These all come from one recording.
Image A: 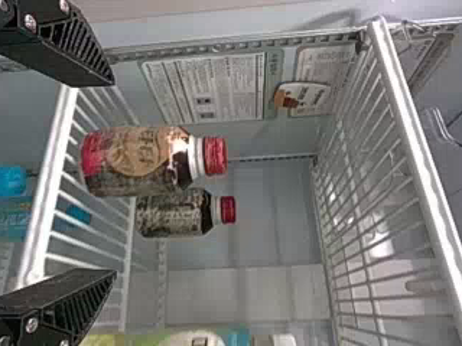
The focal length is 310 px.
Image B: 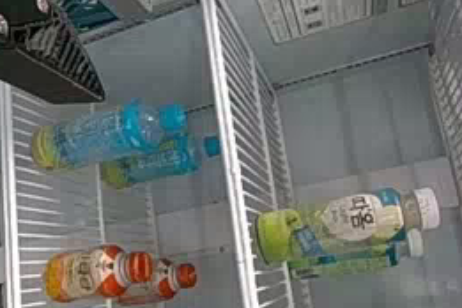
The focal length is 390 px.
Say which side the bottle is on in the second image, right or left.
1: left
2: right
2

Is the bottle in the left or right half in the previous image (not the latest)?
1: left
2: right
1

